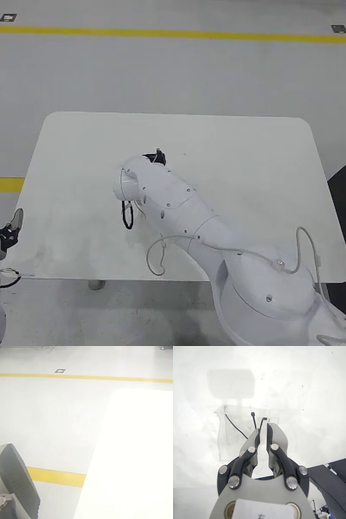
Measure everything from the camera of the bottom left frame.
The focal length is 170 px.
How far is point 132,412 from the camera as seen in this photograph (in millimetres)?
475

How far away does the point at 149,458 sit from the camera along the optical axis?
13.67 inches

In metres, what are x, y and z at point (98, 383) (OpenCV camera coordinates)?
(0.151, -0.598, 2.141)

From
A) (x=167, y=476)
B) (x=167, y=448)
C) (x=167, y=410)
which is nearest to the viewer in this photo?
(x=167, y=476)

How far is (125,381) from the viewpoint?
2.102 m

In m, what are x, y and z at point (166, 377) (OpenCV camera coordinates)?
(1.001, -0.689, 2.078)

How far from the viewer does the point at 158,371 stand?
2228mm

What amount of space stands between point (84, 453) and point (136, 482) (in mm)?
1003

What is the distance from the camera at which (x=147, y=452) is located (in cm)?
36.1

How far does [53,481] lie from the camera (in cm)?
115.3

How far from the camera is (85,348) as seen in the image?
125.13 inches

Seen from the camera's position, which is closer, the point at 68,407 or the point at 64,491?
the point at 64,491

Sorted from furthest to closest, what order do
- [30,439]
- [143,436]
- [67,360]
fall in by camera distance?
1. [67,360]
2. [30,439]
3. [143,436]

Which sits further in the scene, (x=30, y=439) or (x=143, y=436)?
(x=30, y=439)

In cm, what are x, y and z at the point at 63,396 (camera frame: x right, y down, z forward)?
(-25.7, -40.0, 199.3)

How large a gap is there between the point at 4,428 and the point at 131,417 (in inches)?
58.50

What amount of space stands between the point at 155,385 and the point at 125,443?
1.813m

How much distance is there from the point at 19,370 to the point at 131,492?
282.7 cm

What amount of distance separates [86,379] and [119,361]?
27.55 inches

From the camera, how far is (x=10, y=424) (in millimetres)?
1709

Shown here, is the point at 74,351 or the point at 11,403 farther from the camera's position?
the point at 74,351

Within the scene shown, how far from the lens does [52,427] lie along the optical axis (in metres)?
1.589

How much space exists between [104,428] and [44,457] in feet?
3.212
